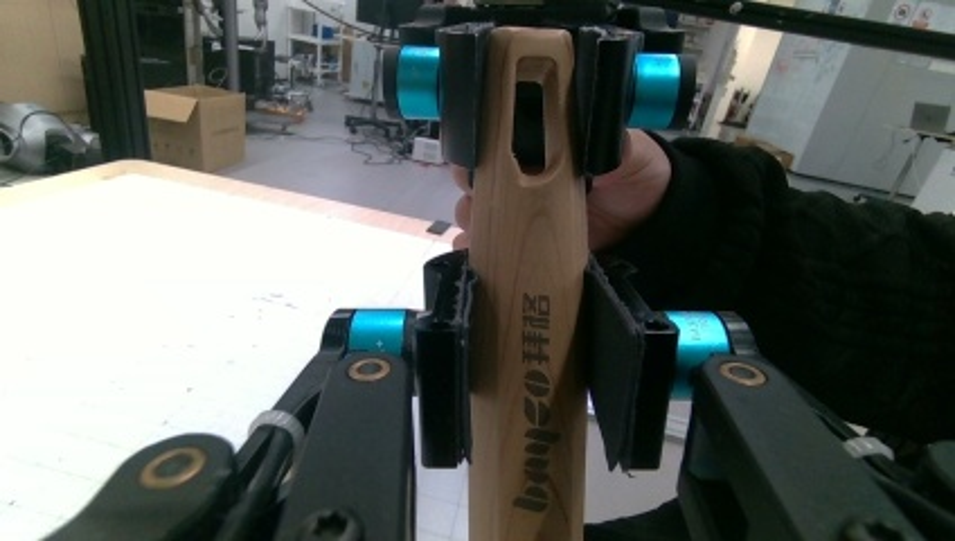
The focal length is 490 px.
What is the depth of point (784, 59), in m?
3.955
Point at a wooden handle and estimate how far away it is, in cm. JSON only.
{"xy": [528, 208], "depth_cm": 8.1}
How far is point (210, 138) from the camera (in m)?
2.408
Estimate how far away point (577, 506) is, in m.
0.084
